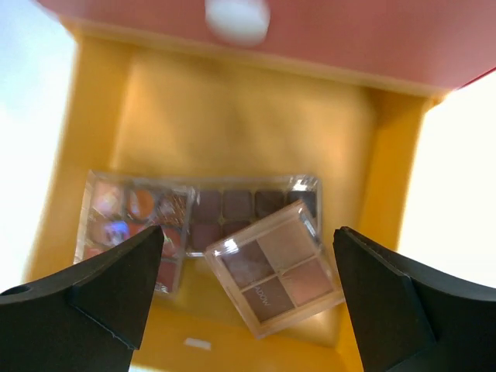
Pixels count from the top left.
forward fingertip travel left to the small four-square pinkish-brown palette at [275, 267]	0.8 centimeters
required lateral move for the small four-square pinkish-brown palette at [275, 267]	right
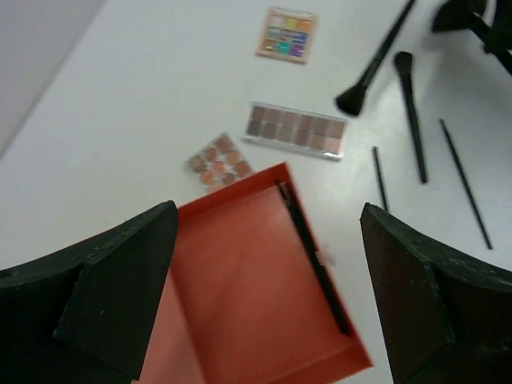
forward fingertip travel left to the small palette at [219, 159]	22.3 centimeters
required lateral move for the small palette at [219, 159]	left
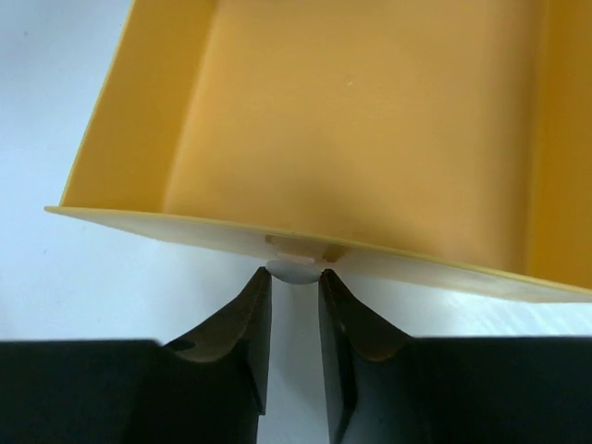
forward fingertip travel left to the drawer at [370, 121]	7.6 centimeters
required lateral move for the drawer at [370, 121]	right
